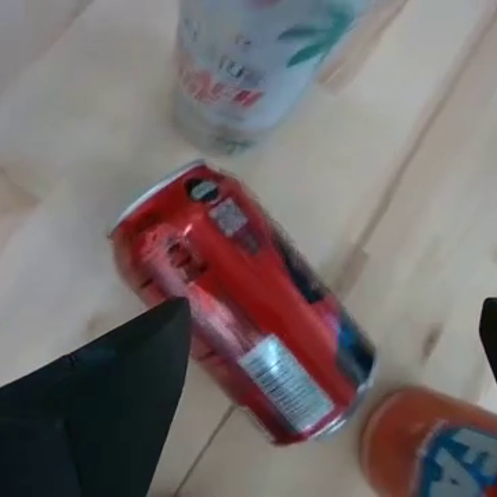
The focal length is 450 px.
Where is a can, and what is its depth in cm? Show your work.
Location: (282, 345)
Opposite edges: (148, 191), (346, 419)
Size in the image = sqrt((346 - 148)^2 + (419 - 191)^2) = 302 px
Physical size: about 11.0 cm
Depth = focal length * physical size / size in the image = 450 * 11.0 / 302 = 16.4 cm
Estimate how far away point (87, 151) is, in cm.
21.8
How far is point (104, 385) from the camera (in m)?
0.067
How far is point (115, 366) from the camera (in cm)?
7.0
